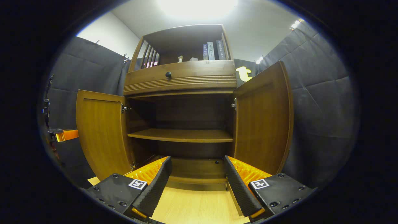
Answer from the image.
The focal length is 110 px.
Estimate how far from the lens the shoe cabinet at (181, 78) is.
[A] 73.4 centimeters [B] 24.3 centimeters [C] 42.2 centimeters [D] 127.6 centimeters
C
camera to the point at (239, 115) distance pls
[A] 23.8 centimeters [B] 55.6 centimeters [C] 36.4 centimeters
C
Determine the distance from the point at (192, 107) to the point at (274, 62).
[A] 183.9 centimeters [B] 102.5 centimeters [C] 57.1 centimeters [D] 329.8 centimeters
B
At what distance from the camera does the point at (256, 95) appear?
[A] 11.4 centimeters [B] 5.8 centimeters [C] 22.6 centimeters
C
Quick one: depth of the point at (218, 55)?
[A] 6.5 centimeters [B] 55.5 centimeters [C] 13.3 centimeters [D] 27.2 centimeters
B
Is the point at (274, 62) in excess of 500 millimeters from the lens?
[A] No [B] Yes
B
